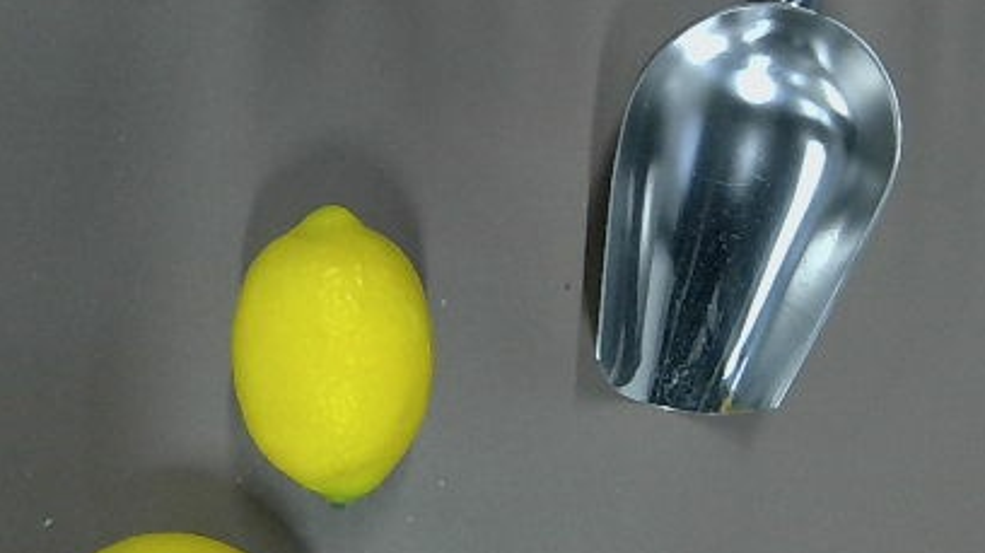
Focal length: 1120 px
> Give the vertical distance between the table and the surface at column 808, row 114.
3.5 centimeters.
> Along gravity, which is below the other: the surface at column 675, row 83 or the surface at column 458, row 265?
The surface at column 458, row 265.
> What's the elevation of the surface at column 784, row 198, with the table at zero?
2.9 centimeters.
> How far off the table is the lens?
39.8 centimeters.
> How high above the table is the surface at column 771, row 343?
2.5 centimeters.
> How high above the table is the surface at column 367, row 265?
5.3 centimeters.
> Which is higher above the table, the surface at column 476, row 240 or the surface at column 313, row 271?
The surface at column 313, row 271.
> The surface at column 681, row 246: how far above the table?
2.2 centimeters.
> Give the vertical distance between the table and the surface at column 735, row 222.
2.5 centimeters.
